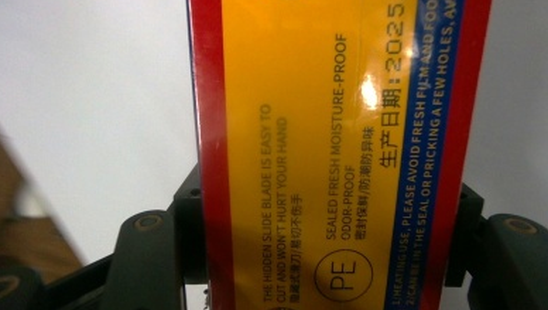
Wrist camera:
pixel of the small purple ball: not visible
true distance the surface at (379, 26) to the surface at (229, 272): 2.5 inches
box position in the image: (336, 126)
